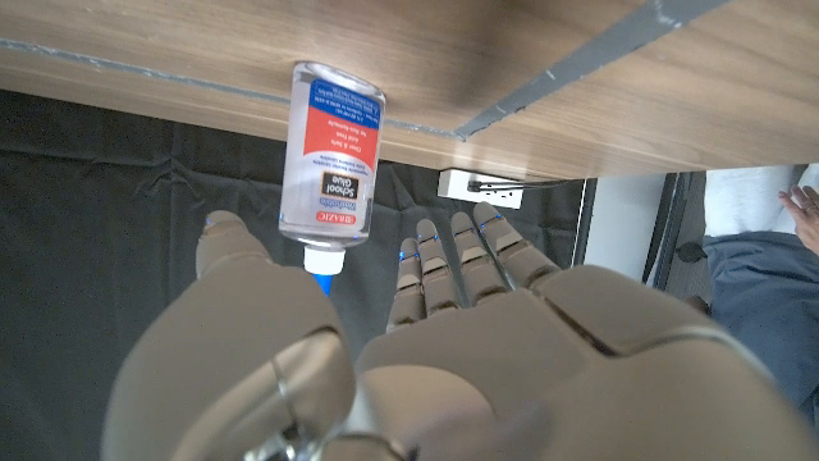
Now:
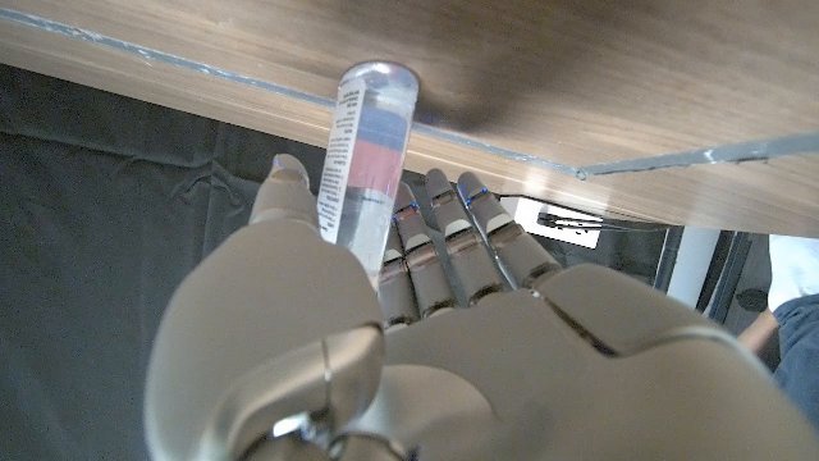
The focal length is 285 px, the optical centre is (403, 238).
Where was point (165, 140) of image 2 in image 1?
[123, 142]
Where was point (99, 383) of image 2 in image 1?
[80, 378]
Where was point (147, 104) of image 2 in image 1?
[102, 109]
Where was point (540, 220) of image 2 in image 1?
[469, 188]
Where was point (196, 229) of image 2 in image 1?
[161, 224]
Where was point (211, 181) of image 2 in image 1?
[172, 177]
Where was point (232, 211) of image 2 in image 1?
[194, 204]
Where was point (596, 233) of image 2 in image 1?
[520, 194]
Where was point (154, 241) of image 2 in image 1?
[121, 238]
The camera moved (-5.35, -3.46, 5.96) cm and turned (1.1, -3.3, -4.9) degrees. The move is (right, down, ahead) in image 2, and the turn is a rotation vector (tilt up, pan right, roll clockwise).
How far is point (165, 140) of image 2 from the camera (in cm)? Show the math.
In image 1: (123, 142)
Lens distortion: small, but non-square pixels can throw off triangulation
Estimated depth ≈ 44.0 cm
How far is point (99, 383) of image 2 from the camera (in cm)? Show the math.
In image 1: (80, 378)
Lens distortion: small, but non-square pixels can throw off triangulation
Estimated depth ≈ 49.0 cm
